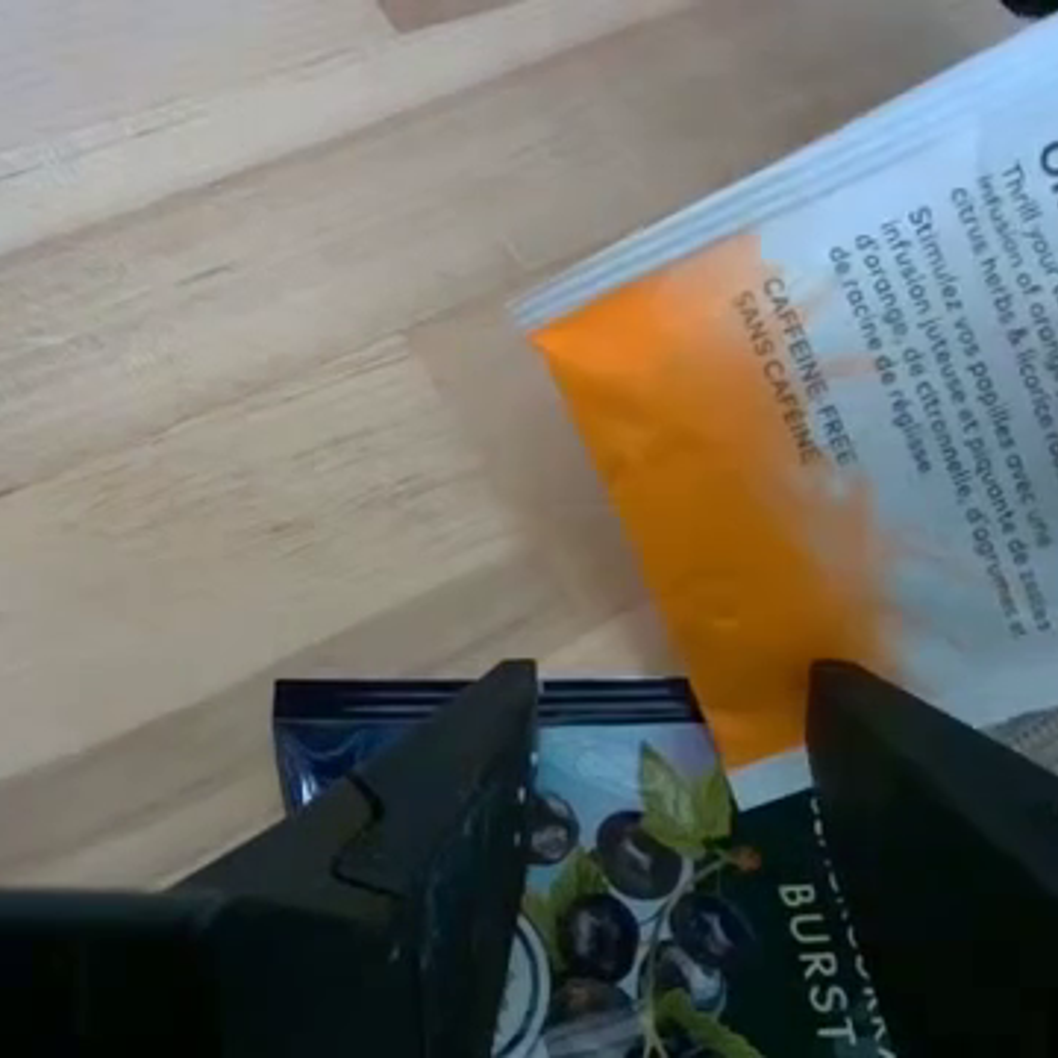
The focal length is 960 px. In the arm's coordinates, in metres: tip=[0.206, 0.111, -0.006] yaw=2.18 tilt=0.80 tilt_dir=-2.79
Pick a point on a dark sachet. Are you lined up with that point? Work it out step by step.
Dark sachet: pixel (624, 886)
Going straight down, the gripper lands at: (629, 716)
Gap right in the image ~ -0.001 m
Gap up in the image ~ -0.019 m
Image right, in the arm's axes = (cos(yaw), sin(yaw)) = (cos(2.18), sin(2.18)) = (-0.572, 0.820)
Image up, in the arm's axes = (-sin(yaw), cos(yaw)) = (-0.820, -0.572)
Move = gap right * image right + gap up * image up = -0.001 * (-0.572, 0.820) + (-0.019) * (-0.820, -0.572) = (0.016, 0.010) m
Target = tip + move = (0.206, 0.111) + (0.016, 0.010) = (0.222, 0.121) m
Distance to move = sqrt(0.016**2 + 0.010**2) = 0.019 m
Lined up (within 0.02 m)? 0.019 < 0.02, so yes
